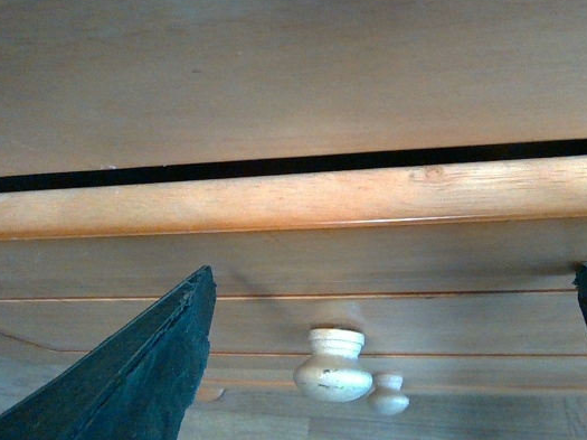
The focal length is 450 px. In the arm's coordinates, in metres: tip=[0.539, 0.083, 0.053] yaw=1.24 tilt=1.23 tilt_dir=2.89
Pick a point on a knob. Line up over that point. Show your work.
Knob: pixel (334, 364)
Where the gripper would land: (386, 276)
Offset right in the picture ≈ -0.021 m
Offset up in the picture ≈ -0.006 m
Picture right, in the arm's axes = (cos(yaw), sin(yaw)) = (cos(1.24), sin(1.24)) = (0.325, 0.946)
Picture up, in the arm's axes = (-sin(yaw), cos(yaw)) = (-0.946, 0.325)
Move = offset right × picture right + offset up × picture up = -0.021 × (0.325, 0.946) + (-0.006) × (-0.946, 0.325) = (-0.001, -0.022) m
Target = tip + move = (0.539, 0.083) + (-0.001, -0.022) = (0.538, 0.061) m
Length of the move = √((-0.001)² + (-0.022)²) = 0.022 m
Lined up to begin with (within 0.02 m)? 0.022 ≥ 0.02, so no
